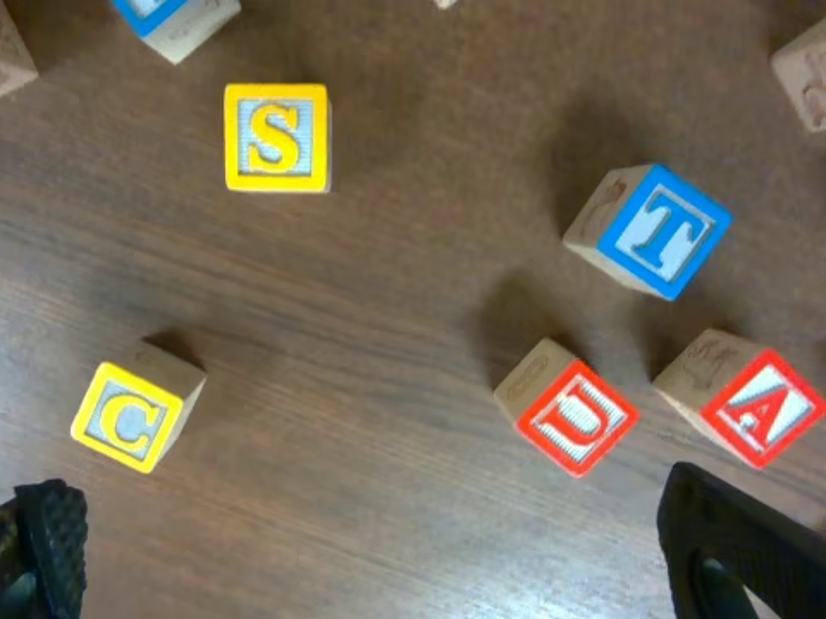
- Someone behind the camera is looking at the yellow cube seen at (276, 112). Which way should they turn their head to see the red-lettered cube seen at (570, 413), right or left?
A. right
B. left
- A
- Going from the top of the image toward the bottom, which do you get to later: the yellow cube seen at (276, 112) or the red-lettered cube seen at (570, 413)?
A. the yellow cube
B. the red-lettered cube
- B
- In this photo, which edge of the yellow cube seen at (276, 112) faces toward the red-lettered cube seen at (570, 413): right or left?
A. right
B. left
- A
